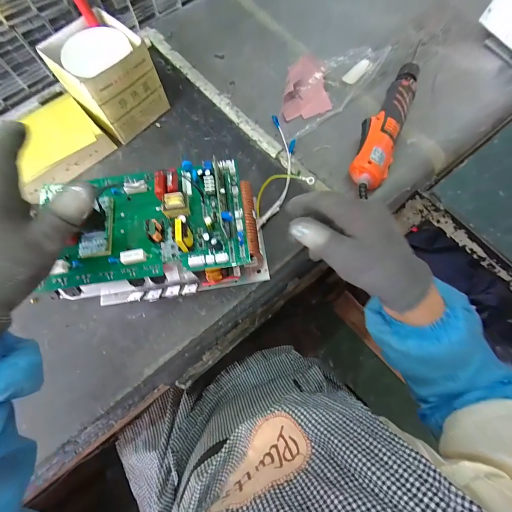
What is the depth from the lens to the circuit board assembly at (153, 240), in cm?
33.5
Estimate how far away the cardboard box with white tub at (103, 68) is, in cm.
42.8
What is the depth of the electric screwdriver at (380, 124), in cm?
42.7
